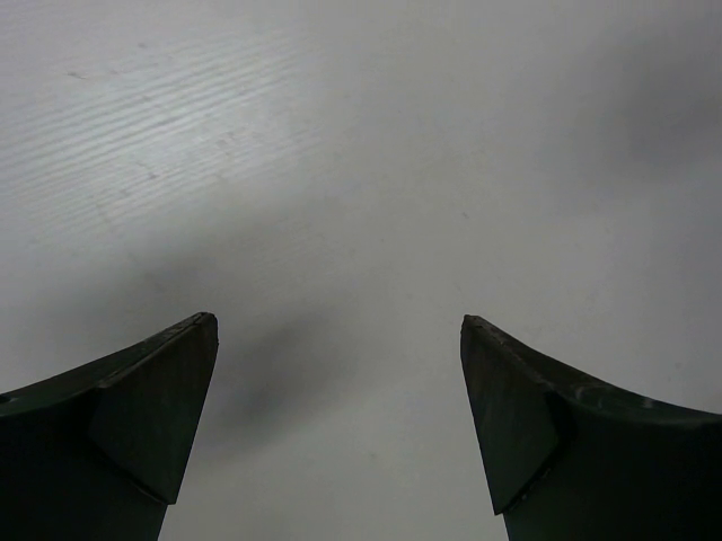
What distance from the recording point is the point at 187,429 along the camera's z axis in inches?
4.92

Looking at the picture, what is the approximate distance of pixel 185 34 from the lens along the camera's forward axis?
236 millimetres

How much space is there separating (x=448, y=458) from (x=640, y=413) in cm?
31.1

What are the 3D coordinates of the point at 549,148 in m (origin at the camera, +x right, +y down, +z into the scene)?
(0.151, -0.097, 0.336)

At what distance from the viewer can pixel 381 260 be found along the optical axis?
0.300 meters

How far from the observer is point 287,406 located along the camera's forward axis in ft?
0.959

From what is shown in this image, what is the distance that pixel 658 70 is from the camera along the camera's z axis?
363 millimetres

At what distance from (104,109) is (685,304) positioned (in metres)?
0.507

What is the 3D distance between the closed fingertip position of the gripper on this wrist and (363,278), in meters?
0.149

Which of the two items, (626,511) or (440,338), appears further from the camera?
(440,338)

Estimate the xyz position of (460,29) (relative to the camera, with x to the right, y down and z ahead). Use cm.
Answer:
(7.2, -16.3, 29.3)

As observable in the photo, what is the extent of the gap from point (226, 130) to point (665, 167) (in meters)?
0.371

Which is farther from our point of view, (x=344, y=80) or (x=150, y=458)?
(x=344, y=80)

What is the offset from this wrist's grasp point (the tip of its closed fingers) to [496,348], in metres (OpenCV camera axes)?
(0.041, 0.002, -0.040)

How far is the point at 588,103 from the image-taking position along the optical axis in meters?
0.342

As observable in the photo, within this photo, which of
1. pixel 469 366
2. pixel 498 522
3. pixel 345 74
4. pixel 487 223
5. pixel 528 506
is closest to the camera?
pixel 528 506

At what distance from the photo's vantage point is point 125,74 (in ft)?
0.751

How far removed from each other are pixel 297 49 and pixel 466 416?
28.8cm

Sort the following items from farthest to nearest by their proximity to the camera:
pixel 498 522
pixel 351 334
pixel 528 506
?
pixel 498 522, pixel 351 334, pixel 528 506

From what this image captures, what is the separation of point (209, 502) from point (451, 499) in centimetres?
19.2

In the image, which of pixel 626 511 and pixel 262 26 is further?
pixel 262 26

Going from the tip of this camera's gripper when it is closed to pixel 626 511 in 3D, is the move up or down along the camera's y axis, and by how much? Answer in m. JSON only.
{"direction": "down", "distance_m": 0.016}

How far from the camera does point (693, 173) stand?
0.399m

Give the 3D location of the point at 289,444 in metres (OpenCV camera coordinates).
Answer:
(-0.043, 0.115, 0.297)

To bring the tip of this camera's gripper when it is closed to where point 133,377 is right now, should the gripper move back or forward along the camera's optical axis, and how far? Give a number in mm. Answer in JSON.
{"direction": "back", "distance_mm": 55}

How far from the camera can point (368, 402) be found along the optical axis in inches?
12.37

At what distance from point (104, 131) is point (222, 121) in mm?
61
